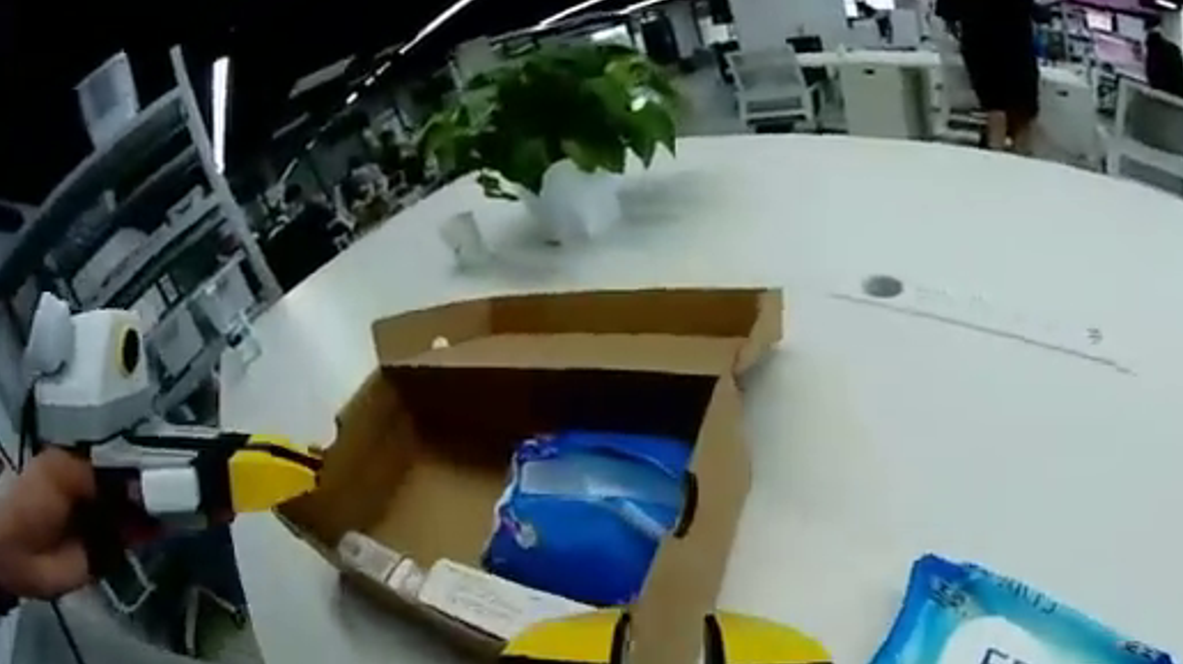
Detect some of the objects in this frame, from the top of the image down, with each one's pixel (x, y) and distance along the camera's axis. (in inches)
- gray office chair: [772, 88], 105.8 in
- green potted plant: [547, 129], 21.5 in
- white cup: [462, 235], 27.7 in
- blue wet wipes pack: [586, 518], 9.1 in
- small white box: [495, 605], 7.6 in

